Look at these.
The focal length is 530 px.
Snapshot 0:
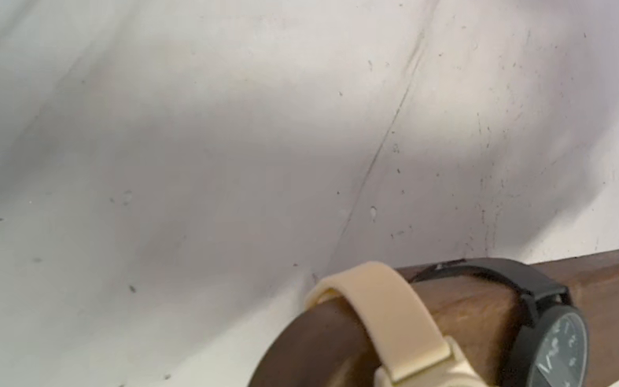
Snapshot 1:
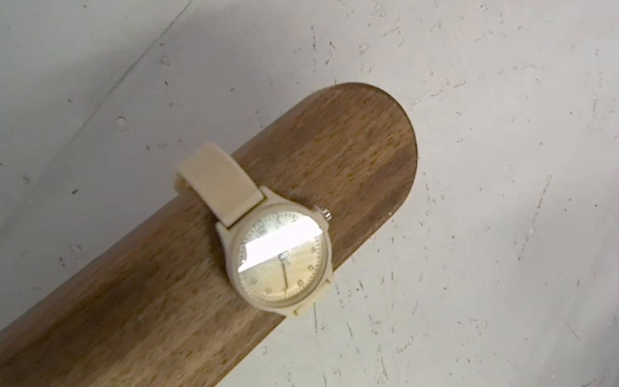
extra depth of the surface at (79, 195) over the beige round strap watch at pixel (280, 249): 8 cm
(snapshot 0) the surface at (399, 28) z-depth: 26 cm
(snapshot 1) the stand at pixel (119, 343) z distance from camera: 16 cm
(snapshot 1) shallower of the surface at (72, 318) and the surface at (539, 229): the surface at (72, 318)
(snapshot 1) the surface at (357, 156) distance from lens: 19 cm
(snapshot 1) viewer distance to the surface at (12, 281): 23 cm
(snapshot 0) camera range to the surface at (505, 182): 30 cm
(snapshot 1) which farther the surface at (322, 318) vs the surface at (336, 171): the surface at (322, 318)
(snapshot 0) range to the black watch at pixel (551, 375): 14 cm
